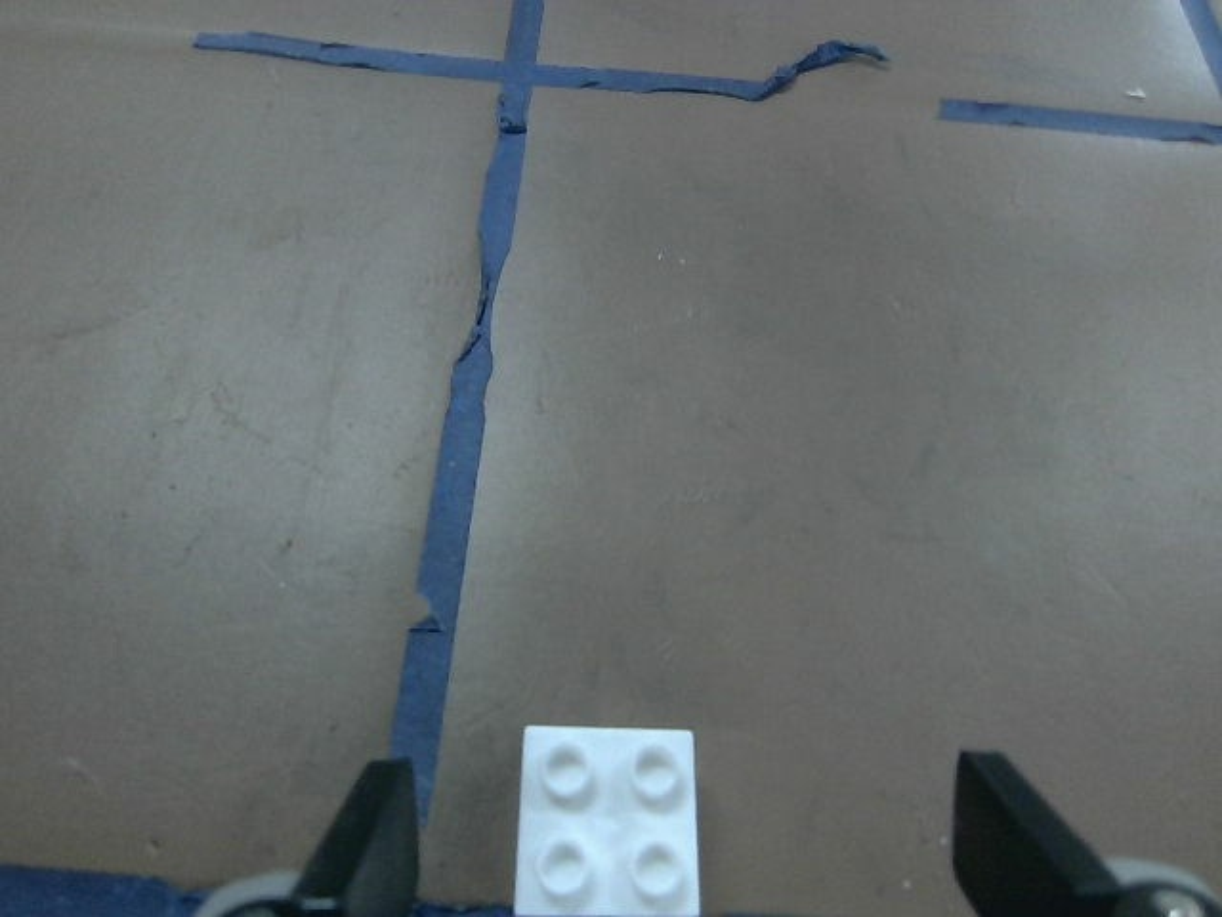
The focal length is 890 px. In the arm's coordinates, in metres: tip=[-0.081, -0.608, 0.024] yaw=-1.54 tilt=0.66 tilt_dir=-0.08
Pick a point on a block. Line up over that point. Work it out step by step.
Block: pixel (608, 849)
Going straight down, the gripper lands at: (680, 778)
Offset right in the image ≈ -0.013 m
Offset up in the image ≈ -0.012 m
Image right, in the arm's axes = (cos(yaw), sin(yaw)) = (cos(-1.54), sin(-1.54)) = (0.031, -1.000)
Image up, in the arm's axes = (-sin(yaw), cos(yaw)) = (1.000, 0.031)
Move = offset right × image right + offset up × image up = -0.013 × (0.031, -1.000) + (-0.012) × (1.000, 0.031) = (-0.012, 0.013) m
Goal = tip + move = (-0.081, -0.608) + (-0.012, 0.013) = (-0.093, -0.595) m
Length of the move = √((-0.012)² + 0.013²) = 0.018 m
Lined up before the move (within 0.02 m)? 0.018 < 0.02, so yes
